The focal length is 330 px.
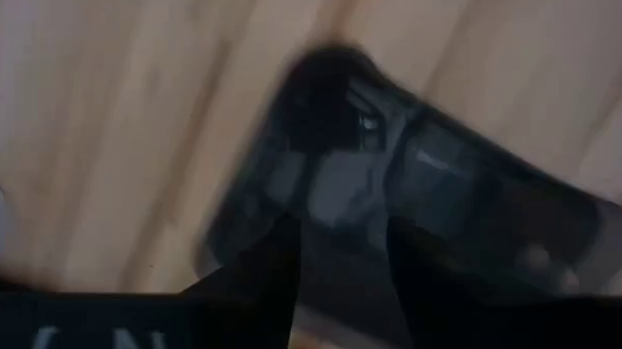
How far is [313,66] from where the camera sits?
23.2 centimetres

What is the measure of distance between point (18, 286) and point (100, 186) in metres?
0.119

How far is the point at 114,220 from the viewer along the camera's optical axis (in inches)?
10.36

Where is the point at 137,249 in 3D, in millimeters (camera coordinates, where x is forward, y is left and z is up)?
(270, 140, -61)

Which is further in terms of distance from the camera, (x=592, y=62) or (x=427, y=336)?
(x=592, y=62)

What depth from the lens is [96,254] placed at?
271 mm

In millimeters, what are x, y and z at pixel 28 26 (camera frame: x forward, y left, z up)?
(223, 187, 98)

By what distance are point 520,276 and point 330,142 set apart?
19.8 cm

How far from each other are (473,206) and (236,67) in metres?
0.208

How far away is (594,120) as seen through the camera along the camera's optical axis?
247 mm

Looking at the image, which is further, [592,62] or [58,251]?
[58,251]

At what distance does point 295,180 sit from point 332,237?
0.054 m

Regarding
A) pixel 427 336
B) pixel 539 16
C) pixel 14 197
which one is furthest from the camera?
pixel 14 197

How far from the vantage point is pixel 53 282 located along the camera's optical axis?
0.912 feet

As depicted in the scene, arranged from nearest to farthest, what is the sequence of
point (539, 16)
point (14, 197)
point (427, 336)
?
point (427, 336) → point (539, 16) → point (14, 197)

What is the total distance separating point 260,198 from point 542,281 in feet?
0.815

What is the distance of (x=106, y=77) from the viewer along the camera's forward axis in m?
0.232

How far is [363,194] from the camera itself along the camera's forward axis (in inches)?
10.01

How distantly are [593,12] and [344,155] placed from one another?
0.656 ft

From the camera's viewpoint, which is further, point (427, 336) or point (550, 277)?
point (550, 277)

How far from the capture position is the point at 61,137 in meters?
0.243

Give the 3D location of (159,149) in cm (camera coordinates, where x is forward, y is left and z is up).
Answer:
(24.7, 11.2, 1.8)

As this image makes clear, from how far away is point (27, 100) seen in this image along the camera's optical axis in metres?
0.236
